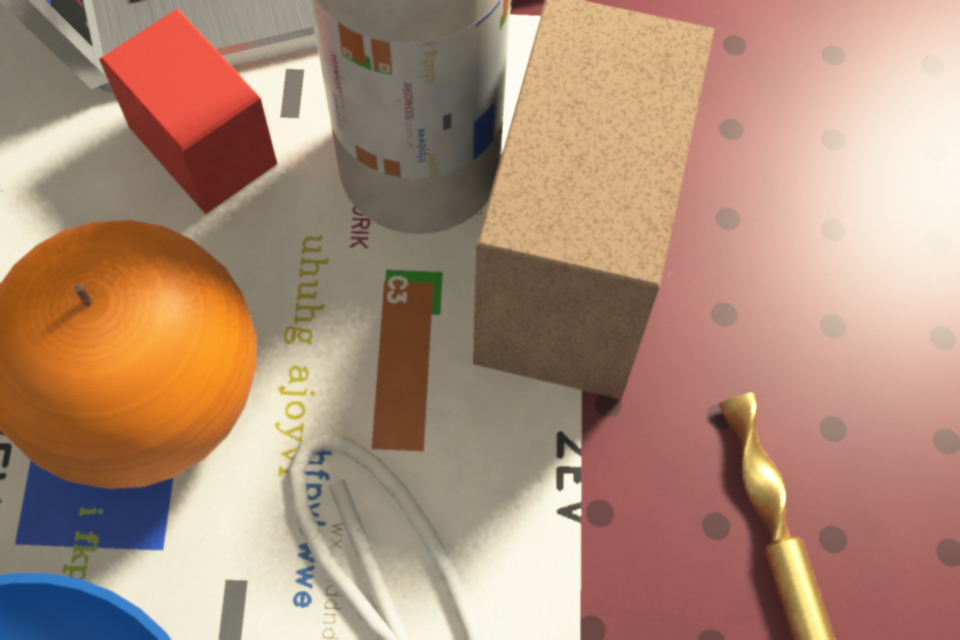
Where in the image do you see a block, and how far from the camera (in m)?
[191,110], 0.427 m

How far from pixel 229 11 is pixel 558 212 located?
19.0cm

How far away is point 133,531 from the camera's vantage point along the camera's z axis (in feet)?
1.363

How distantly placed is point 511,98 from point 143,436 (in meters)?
0.198

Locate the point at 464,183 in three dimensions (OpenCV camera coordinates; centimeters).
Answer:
(-0.5, -4.7, 43.7)

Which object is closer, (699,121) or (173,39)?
(173,39)

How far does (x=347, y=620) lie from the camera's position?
405 millimetres

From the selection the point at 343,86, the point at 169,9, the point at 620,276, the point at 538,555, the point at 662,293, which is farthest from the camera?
the point at 169,9

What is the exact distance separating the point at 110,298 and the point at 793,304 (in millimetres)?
233

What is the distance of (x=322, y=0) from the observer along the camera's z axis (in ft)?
1.167

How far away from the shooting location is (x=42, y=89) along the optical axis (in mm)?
483

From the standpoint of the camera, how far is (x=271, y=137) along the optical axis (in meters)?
0.476

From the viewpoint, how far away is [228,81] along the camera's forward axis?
1.415 ft

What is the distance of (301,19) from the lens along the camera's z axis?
48.3 centimetres

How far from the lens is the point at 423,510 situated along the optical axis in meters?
0.420

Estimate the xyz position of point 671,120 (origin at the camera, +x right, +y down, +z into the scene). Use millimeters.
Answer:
(56, -58, 373)

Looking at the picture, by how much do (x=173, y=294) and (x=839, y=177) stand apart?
248mm

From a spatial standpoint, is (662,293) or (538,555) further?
(662,293)
